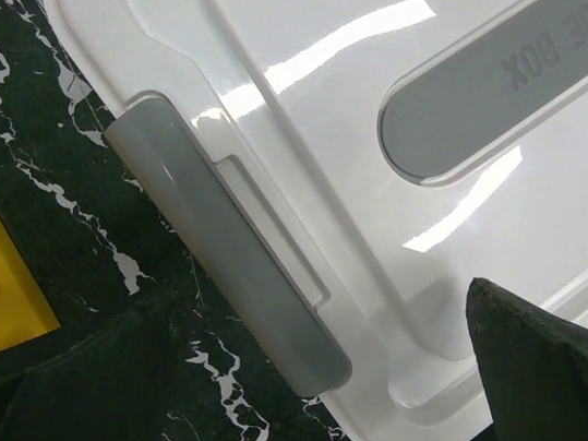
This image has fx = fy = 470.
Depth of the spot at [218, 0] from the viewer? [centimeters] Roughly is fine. Somewhere near 15 centimeters.
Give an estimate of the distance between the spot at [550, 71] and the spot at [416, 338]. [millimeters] Approximately 108 millimeters.
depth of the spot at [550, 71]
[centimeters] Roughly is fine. Roughly 16 centimeters from the viewpoint.
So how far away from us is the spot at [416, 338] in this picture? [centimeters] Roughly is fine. Close to 16 centimeters.
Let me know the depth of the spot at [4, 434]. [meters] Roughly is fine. 0.07 meters from the camera.
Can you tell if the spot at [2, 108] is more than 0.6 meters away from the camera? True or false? False
